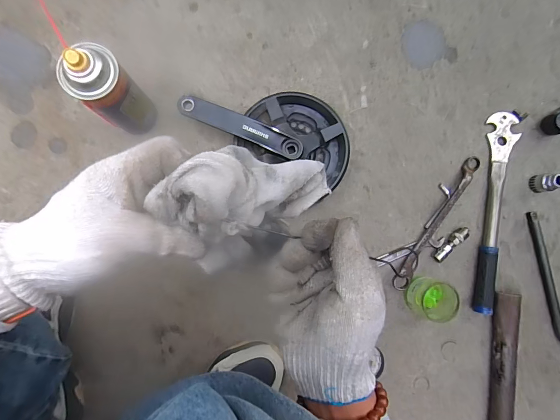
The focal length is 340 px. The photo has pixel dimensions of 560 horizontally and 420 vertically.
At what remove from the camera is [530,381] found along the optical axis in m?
0.57

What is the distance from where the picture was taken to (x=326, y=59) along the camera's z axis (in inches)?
22.76

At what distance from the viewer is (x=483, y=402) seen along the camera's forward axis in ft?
1.85

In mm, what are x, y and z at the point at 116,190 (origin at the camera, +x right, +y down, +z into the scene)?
(-114, -14, 243)

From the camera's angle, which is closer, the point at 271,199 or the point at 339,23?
the point at 271,199

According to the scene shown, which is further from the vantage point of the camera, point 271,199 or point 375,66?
point 375,66

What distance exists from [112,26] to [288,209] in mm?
481

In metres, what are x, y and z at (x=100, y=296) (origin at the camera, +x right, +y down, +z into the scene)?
(-0.277, 0.134, 0.539)

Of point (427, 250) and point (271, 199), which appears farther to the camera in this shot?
point (427, 250)

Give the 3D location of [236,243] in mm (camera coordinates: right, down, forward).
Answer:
(-34, 27, 275)

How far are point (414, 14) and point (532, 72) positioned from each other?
0.795 ft

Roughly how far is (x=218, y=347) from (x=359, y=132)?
1.401ft

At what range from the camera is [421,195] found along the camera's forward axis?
0.57 metres

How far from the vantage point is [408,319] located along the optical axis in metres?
0.56

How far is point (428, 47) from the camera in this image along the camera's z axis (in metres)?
0.58

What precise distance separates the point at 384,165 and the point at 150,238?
44.0 centimetres

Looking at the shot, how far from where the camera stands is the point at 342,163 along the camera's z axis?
0.54 metres

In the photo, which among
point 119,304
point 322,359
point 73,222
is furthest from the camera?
point 119,304

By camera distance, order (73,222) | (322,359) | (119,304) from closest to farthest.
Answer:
(73,222) → (322,359) → (119,304)

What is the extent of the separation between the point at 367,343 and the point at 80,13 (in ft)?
2.16

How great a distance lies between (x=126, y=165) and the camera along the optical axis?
0.24 m

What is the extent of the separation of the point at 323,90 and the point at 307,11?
138 mm

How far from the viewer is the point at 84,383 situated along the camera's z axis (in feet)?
1.74
